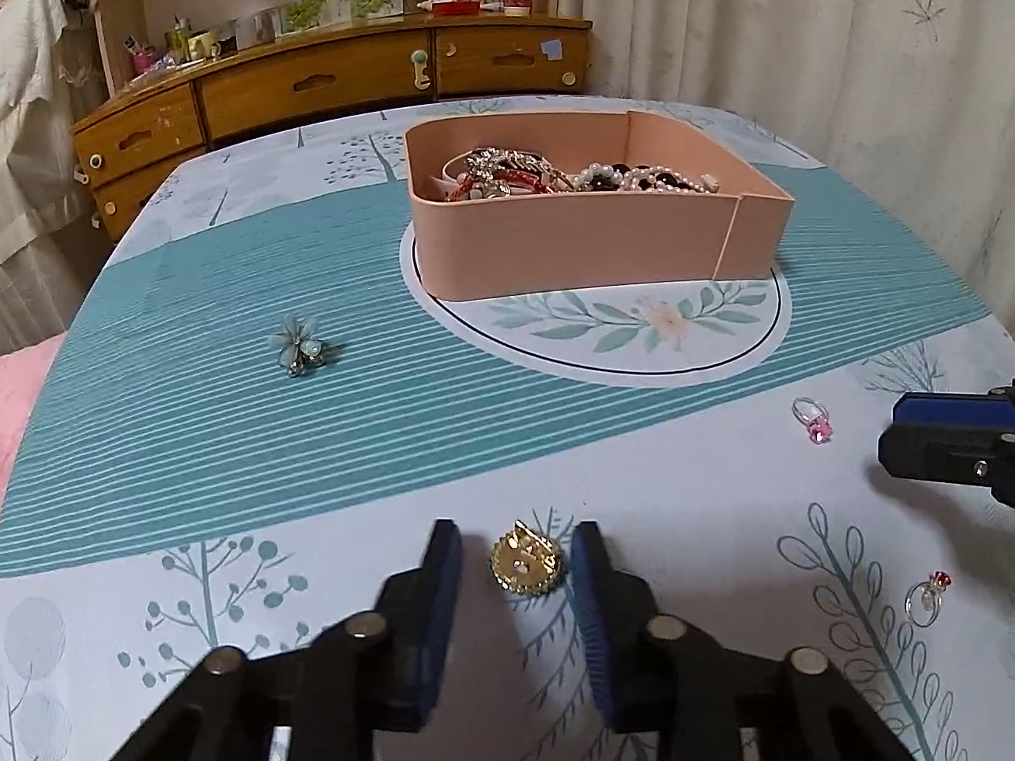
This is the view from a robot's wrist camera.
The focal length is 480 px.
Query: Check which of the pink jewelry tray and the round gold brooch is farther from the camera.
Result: The pink jewelry tray.
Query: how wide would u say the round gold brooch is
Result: 20 mm.
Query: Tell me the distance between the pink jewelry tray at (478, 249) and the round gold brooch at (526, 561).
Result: 118 mm.
